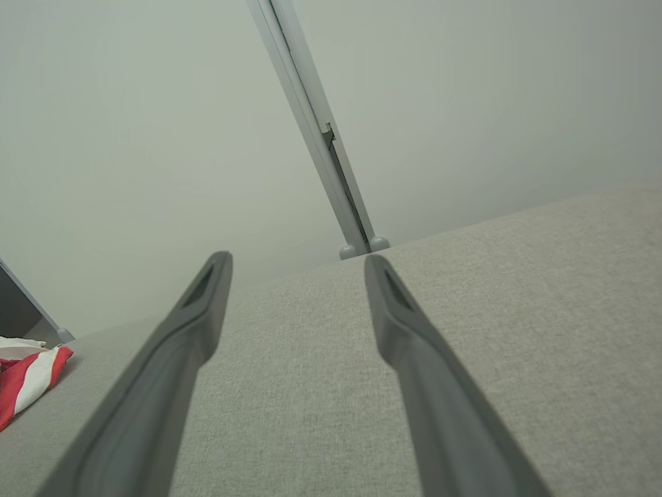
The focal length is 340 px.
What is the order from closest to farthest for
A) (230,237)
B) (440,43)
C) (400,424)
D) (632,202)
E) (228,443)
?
(400,424) → (228,443) → (632,202) → (440,43) → (230,237)

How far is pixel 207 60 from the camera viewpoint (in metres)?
0.591

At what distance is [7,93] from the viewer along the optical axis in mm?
646

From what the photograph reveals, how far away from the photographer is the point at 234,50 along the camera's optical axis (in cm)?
58.0

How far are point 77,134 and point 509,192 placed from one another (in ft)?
2.950

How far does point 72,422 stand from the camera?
1.095ft

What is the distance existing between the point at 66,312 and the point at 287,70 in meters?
0.971

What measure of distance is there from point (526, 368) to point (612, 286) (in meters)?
0.102

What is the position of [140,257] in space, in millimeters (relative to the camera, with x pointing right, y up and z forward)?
(-489, -24, 822)

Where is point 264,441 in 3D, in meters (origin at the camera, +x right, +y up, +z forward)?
(-0.048, -0.140, 0.239)

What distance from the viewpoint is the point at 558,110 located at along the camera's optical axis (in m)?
0.583

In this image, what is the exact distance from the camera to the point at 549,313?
0.847 ft

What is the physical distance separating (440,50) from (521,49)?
0.410 feet

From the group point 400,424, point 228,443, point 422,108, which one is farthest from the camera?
point 422,108

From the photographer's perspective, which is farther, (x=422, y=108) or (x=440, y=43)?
(x=422, y=108)

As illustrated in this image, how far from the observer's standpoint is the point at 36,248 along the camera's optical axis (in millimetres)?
843

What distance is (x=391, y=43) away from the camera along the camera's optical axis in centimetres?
55.5

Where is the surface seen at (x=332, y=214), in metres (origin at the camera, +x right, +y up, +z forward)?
(0.001, 0.073, 0.717)

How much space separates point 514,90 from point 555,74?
0.210 feet

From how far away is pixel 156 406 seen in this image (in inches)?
2.33

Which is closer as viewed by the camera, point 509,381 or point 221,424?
point 509,381

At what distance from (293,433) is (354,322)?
0.114m

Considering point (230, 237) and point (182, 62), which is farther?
point (230, 237)
